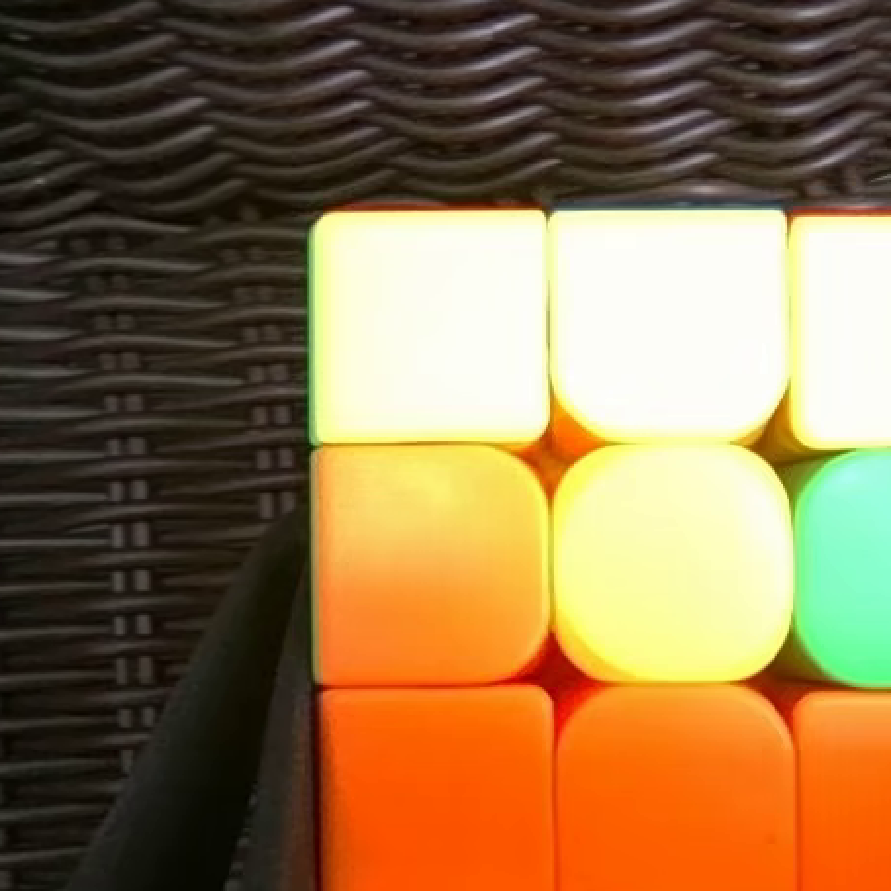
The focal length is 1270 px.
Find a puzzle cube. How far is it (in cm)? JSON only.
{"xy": [672, 570], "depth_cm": 10.7}
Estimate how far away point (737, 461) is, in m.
0.11
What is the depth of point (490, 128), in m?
0.16
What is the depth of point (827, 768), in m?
0.11
